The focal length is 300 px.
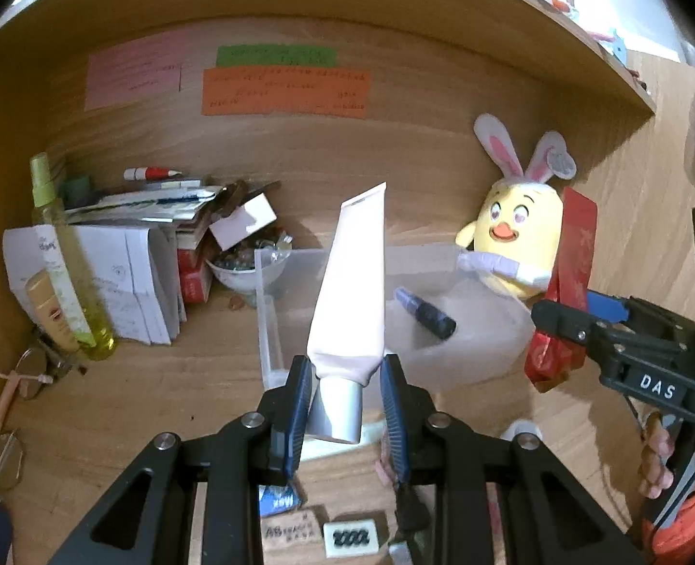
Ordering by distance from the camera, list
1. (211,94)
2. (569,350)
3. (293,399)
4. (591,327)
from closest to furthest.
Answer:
(293,399), (591,327), (569,350), (211,94)

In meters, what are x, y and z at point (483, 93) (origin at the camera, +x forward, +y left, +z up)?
(0.346, -0.205, 0.286)

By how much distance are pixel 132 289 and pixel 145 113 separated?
229mm

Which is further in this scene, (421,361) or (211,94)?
(211,94)

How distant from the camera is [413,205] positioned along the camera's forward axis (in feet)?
1.426

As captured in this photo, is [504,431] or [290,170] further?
[290,170]

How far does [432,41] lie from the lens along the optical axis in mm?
293

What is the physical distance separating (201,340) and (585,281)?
34.9cm

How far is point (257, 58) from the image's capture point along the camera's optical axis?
10.60 inches

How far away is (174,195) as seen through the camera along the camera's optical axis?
251mm

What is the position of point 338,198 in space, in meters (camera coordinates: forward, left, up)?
(0.403, 0.012, 0.117)

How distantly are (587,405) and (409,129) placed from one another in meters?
0.426

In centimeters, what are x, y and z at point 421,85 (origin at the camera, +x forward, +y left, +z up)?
(33.1, -10.1, 26.8)

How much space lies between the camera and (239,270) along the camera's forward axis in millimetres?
310

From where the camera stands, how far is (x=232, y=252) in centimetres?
32.1

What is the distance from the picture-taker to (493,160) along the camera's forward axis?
1.317ft

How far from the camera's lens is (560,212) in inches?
13.04

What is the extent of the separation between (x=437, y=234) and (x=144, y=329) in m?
0.441

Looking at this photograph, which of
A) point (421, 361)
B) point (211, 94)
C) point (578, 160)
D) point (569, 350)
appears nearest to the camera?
point (569, 350)

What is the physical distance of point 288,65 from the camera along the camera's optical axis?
28.4 cm

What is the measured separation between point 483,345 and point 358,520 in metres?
0.169

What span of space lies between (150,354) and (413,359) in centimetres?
26.0

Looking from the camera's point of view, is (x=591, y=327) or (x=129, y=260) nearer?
(x=591, y=327)
